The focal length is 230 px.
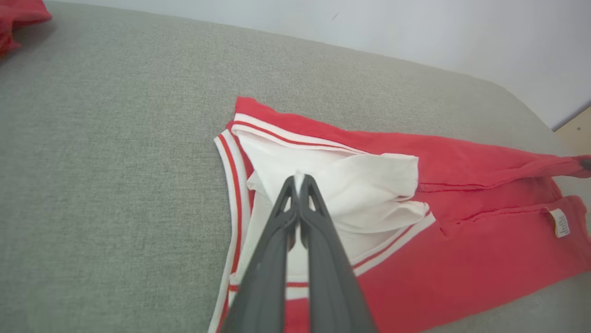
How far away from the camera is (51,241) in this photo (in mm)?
124

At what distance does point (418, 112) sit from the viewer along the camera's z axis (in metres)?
0.293

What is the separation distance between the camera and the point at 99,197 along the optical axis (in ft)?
0.464

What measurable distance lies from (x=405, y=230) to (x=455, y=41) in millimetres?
664

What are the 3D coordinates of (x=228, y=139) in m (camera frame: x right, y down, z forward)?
(-0.056, -0.030, 0.185)

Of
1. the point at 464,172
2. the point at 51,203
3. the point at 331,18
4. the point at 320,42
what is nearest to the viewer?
the point at 51,203

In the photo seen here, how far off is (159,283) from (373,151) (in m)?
0.200

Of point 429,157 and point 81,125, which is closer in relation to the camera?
point 81,125

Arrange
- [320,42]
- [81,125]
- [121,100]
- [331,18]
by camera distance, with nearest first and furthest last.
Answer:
[81,125] < [121,100] < [320,42] < [331,18]

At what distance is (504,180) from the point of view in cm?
24.2

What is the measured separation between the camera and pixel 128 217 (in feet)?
0.460

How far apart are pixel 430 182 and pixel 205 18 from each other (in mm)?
514

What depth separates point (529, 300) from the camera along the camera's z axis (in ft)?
0.618

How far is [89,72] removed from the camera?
7.66 inches

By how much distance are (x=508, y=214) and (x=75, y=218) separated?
0.376 m

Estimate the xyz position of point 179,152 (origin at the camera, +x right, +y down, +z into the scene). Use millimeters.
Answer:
(-89, -18, 171)

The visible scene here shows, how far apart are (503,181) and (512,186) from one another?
23mm

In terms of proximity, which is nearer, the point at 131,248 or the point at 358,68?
the point at 131,248

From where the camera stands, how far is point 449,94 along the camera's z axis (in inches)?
14.28

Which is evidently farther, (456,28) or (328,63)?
(456,28)

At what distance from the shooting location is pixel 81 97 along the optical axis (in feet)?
0.582

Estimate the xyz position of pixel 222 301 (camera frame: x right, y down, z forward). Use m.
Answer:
(-0.044, 0.076, 0.133)

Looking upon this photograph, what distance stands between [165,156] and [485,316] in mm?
280
